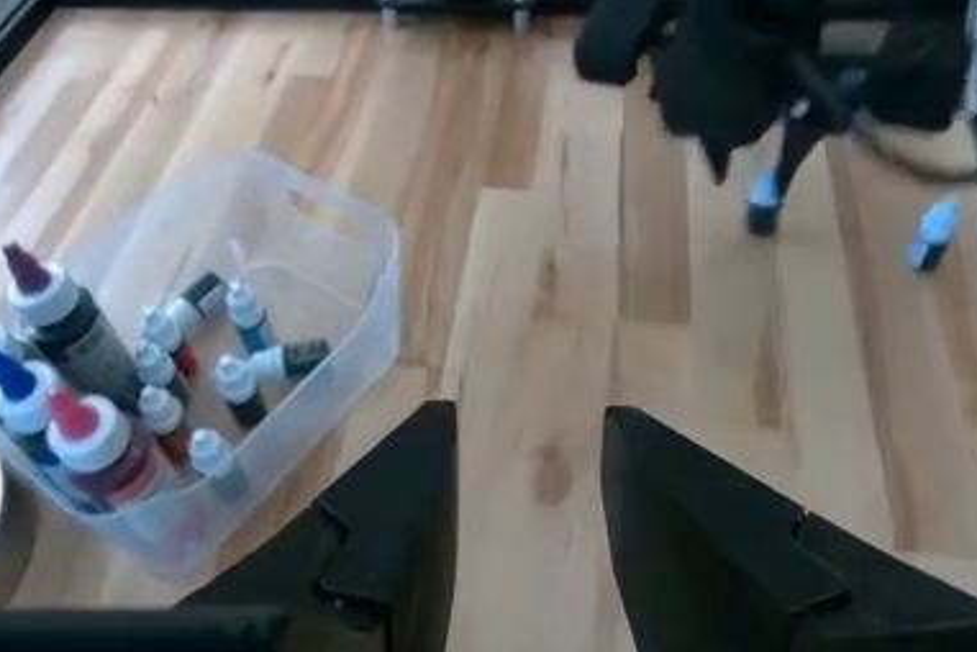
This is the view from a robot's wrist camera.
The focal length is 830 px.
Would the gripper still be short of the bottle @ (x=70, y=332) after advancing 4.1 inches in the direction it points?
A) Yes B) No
A
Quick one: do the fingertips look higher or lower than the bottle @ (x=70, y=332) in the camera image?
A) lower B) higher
A
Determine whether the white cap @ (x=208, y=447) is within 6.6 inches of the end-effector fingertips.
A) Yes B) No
B
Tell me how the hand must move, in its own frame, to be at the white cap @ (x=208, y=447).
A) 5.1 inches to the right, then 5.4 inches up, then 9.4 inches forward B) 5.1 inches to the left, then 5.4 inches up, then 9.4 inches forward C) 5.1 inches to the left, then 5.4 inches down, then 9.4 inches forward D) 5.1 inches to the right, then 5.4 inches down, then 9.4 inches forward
C
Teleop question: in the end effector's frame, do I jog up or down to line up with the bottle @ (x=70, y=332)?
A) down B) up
A
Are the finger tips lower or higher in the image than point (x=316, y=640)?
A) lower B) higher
B
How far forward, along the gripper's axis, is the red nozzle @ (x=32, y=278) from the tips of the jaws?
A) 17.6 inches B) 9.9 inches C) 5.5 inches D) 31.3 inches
B
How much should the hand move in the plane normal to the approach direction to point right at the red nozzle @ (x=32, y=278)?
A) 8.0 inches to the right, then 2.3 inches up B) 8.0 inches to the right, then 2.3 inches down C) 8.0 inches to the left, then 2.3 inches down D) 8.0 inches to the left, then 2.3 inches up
C
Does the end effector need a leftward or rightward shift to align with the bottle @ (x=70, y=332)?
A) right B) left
B
